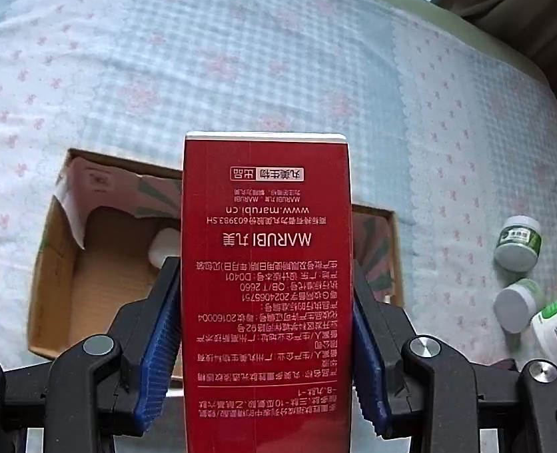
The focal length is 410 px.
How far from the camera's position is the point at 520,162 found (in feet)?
2.12

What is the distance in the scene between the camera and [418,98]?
1.987ft

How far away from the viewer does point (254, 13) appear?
0.55 meters

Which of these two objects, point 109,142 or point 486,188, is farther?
point 486,188

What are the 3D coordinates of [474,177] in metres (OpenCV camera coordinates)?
(0.310, -0.069, 0.592)

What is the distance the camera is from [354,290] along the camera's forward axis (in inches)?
4.21

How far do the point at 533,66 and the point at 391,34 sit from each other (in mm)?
464

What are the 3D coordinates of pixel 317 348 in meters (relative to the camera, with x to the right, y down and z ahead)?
(0.009, 0.029, 0.095)

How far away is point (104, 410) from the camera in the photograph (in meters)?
0.07

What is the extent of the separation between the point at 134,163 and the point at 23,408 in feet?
0.96

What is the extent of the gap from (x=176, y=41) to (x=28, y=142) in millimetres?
238

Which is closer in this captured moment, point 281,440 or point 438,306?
point 281,440

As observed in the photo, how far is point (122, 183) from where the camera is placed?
352 millimetres

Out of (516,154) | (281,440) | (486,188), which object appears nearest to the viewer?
(281,440)

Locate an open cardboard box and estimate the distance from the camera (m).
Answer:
(76, 291), 0.363 m

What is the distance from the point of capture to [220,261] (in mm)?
95

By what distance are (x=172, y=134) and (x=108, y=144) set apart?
0.08 metres

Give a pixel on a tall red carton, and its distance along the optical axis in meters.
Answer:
(266, 358), 0.093 meters

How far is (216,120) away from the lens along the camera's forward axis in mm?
477
